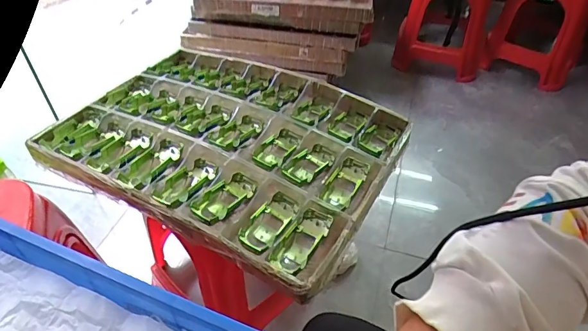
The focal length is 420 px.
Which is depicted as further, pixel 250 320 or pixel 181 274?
pixel 181 274

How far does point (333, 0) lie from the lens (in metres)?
1.745

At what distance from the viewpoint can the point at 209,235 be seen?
647 mm

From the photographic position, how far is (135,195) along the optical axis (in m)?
0.698

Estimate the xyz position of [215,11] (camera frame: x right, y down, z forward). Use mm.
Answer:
(-317, -620, 1677)

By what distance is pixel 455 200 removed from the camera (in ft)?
4.881

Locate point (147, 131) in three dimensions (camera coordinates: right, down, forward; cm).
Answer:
(-30.1, -6.9, 85.2)

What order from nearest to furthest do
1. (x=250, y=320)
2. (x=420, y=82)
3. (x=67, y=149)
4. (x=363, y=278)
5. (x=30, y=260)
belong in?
(x=30, y=260)
(x=67, y=149)
(x=250, y=320)
(x=363, y=278)
(x=420, y=82)

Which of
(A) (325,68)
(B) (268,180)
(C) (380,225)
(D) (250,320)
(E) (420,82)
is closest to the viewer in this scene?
(B) (268,180)

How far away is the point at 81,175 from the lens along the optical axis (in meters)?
0.762

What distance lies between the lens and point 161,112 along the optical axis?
0.908 meters

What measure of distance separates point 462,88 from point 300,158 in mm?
1447

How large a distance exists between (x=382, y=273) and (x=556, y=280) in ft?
3.091

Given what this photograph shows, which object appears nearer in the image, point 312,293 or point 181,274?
point 312,293

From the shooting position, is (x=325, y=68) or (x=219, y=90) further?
(x=325, y=68)

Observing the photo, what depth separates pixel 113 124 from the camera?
90.0 centimetres

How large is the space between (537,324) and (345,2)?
1624 millimetres

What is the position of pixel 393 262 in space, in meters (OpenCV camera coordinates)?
(0.287, 0.278, 1.197)

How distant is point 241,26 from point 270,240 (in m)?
1.232

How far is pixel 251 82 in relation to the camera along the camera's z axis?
1036 mm

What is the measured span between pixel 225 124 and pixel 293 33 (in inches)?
35.40

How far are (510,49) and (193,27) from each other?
162.8 cm

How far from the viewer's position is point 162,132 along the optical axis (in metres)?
0.835
